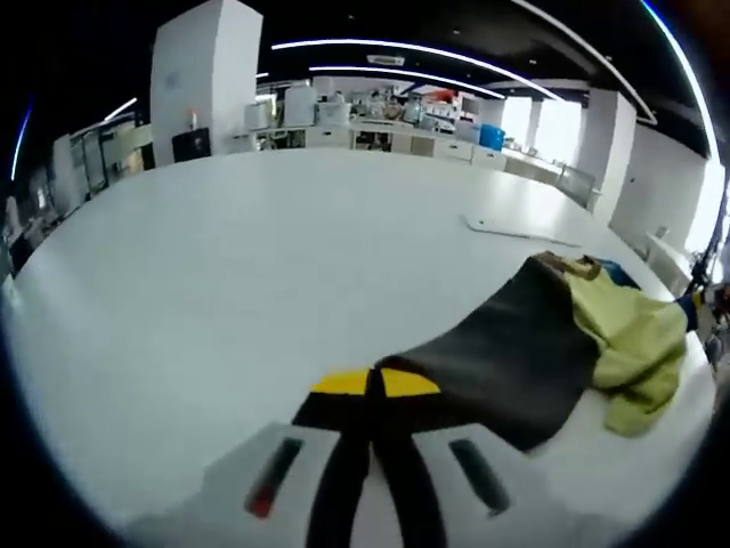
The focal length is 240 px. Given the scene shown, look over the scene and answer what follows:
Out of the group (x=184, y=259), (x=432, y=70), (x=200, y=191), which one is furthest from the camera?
(x=432, y=70)

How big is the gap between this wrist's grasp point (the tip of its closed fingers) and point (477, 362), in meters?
0.079

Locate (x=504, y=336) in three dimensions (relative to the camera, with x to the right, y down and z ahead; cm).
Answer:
(10.6, 5.3, 16.9)

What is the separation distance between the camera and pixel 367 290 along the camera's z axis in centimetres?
22.5

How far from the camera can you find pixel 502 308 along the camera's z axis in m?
0.193

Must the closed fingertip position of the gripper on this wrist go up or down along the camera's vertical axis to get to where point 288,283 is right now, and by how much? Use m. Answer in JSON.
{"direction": "up", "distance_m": 0.038}

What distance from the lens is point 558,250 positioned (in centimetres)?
34.1

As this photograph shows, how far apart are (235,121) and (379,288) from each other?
9.162 feet

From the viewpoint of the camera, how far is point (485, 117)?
5.307m

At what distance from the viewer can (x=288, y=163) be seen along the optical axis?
2.049ft

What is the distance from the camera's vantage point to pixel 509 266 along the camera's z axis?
281 millimetres

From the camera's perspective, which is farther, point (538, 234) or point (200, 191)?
point (200, 191)

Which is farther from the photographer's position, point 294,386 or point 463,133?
point 463,133

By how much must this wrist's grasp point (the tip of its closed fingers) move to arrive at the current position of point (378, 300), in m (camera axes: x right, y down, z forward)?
(0.006, -0.023, 0.091)

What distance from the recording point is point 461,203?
444 mm

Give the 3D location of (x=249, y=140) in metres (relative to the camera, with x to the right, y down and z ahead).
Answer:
(-1.338, -1.390, 2.073)

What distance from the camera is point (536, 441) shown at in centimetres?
9.7

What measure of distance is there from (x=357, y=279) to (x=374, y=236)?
8.8 cm

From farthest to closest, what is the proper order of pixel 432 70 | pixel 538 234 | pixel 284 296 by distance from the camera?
pixel 432 70 > pixel 538 234 > pixel 284 296

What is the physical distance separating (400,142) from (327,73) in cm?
318.2

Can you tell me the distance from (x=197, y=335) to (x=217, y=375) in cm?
4.8

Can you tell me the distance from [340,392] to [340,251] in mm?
199

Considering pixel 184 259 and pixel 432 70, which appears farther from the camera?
pixel 432 70

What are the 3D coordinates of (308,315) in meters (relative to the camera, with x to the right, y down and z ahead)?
(-0.055, 0.038, 0.196)

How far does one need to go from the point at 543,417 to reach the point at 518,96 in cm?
709.1

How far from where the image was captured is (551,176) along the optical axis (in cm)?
223.7

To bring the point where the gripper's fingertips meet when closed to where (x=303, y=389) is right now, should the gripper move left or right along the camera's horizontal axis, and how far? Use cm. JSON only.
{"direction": "left", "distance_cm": 4.4}
